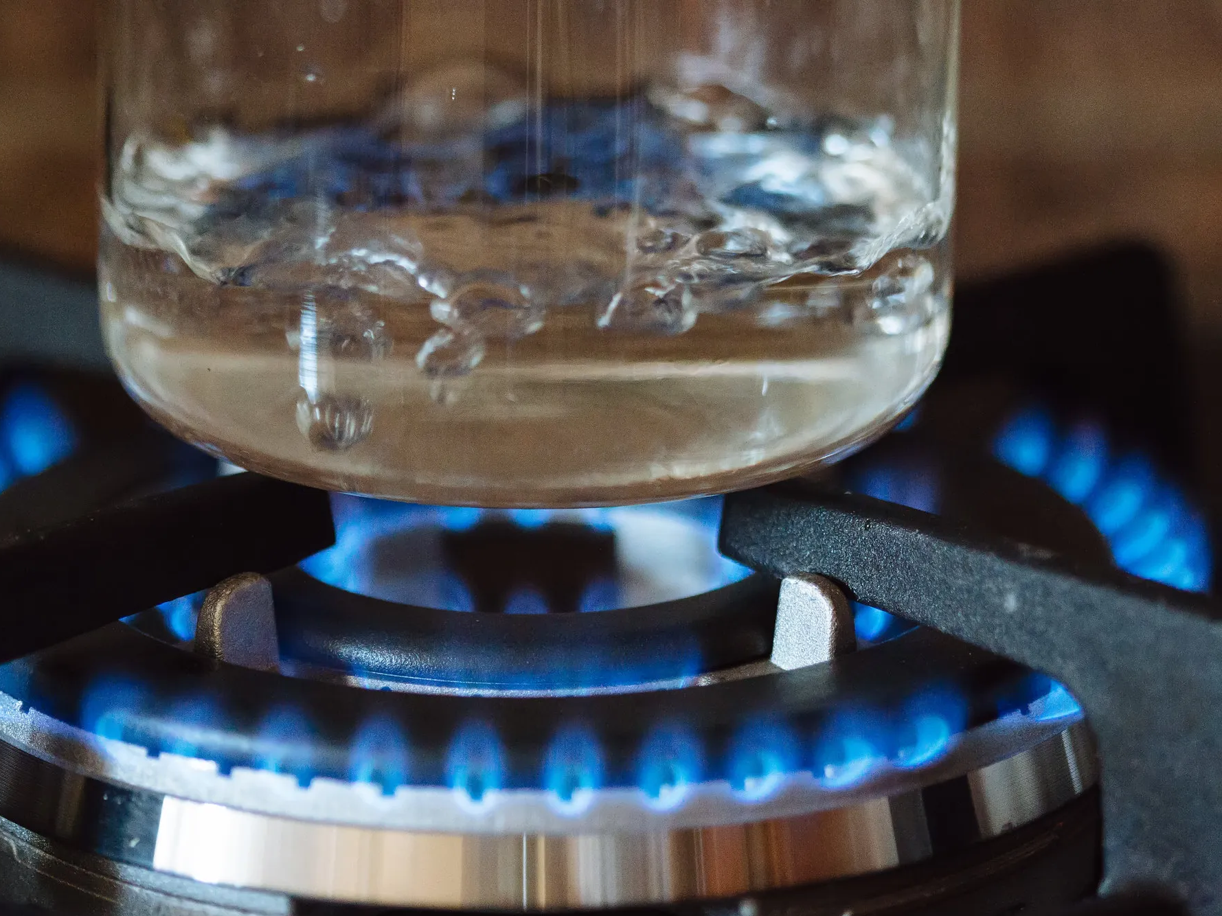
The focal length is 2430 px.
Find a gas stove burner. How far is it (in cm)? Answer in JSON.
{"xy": [512, 734], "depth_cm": 26.7}
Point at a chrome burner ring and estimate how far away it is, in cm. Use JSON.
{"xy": [519, 815], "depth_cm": 26.2}
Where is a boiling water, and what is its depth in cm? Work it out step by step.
Location: (530, 299)
Endpoints: (108, 307), (945, 292)
Span in the image = √((945 − 108)² + (307 − 292)²) = 837 px
Physical span ≈ 10.8 cm
Distance = focal length × physical span ÷ span in the image = 2430 × 10.8 ÷ 837 = 31.4 cm
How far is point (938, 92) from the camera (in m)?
0.327
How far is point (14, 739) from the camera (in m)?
0.280
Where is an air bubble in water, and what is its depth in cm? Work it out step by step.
Location: (490, 308)
Endpoints: (432, 304), (541, 312)
Span in the image = √((541 − 432)² + (312 − 304)²) = 109 px
Physical span ≈ 1.4 cm
Distance = focal length × physical span ÷ span in the image = 2430 × 1.4 ÷ 109 = 31.2 cm
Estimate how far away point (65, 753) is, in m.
0.276
